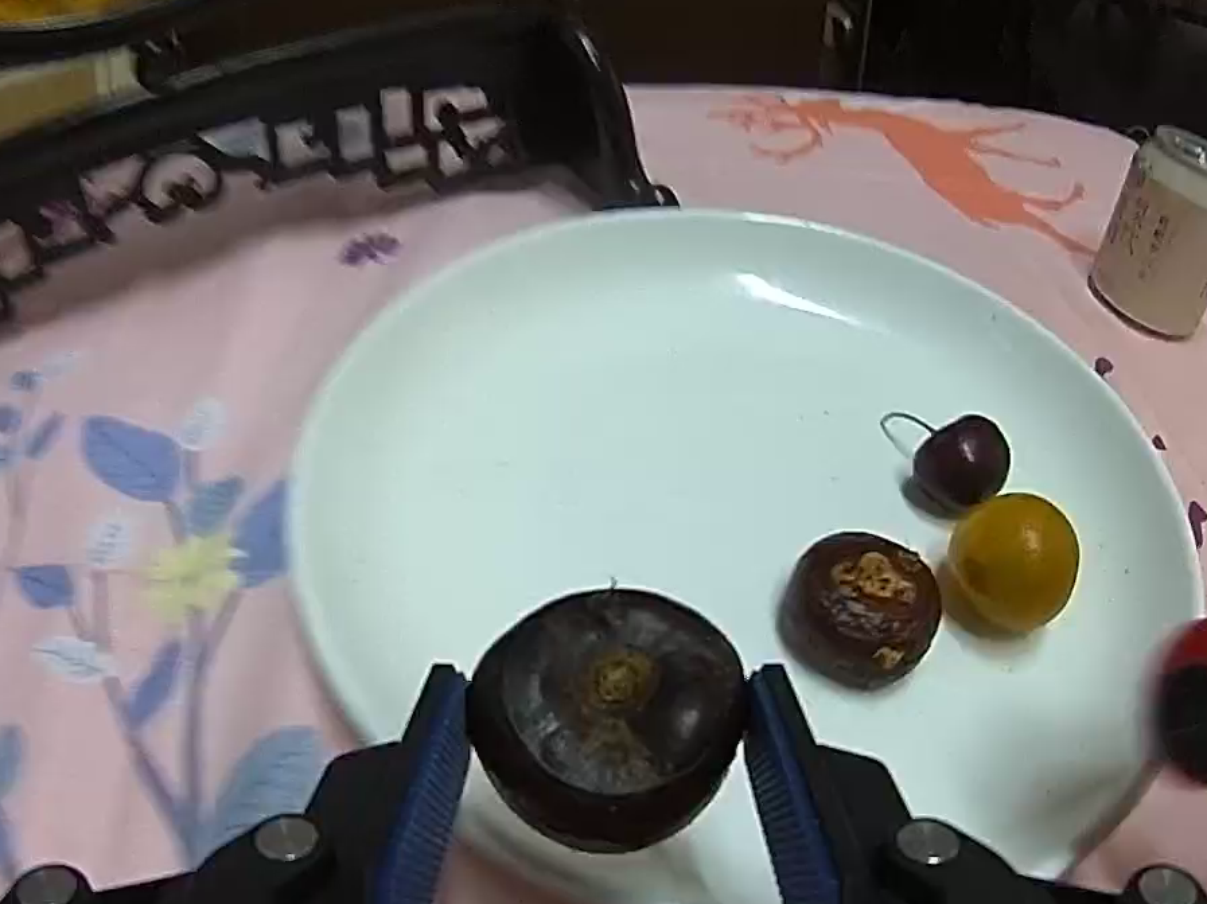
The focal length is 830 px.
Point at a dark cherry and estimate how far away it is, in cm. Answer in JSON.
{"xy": [960, 459], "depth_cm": 22.7}
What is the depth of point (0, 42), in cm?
20.5
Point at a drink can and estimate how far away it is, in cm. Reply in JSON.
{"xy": [1167, 233], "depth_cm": 30.3}
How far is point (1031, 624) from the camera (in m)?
0.20
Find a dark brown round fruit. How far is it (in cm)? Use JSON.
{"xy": [603, 717], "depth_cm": 11.4}
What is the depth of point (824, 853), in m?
0.08
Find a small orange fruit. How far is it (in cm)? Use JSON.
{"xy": [1013, 561], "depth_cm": 19.3}
